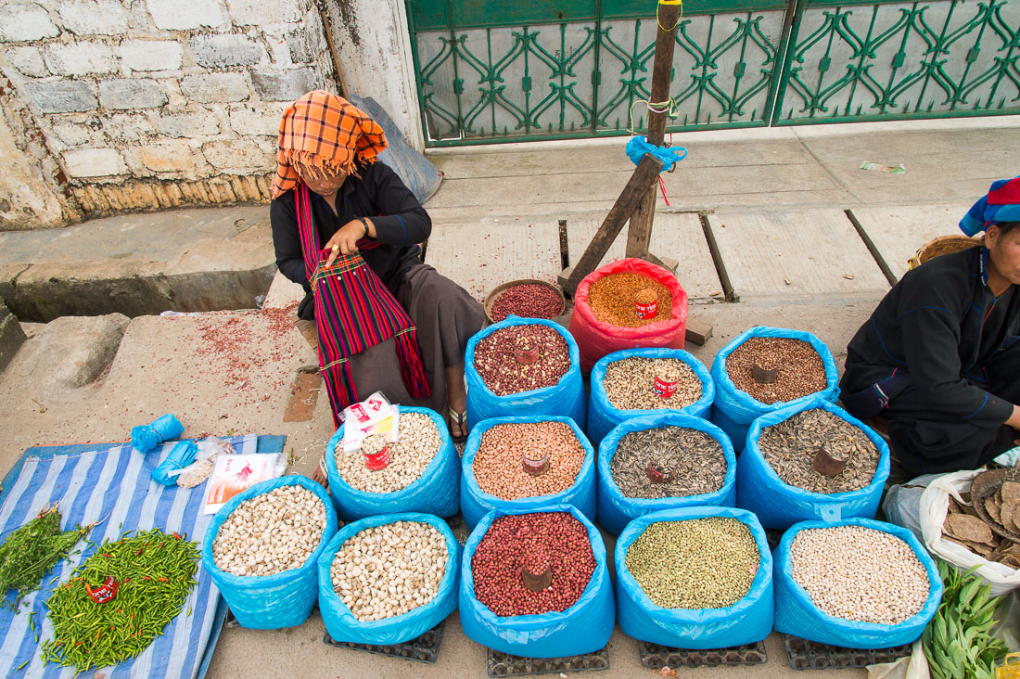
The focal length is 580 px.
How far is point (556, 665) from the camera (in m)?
1.91
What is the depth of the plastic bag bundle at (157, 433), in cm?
264.8
